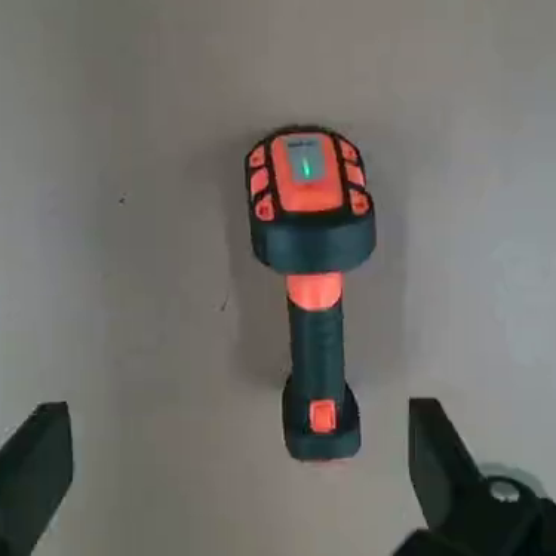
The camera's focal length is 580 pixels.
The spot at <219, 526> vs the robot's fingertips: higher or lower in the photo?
lower
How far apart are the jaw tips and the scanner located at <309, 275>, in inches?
6.2 inches
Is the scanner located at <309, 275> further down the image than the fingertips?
no
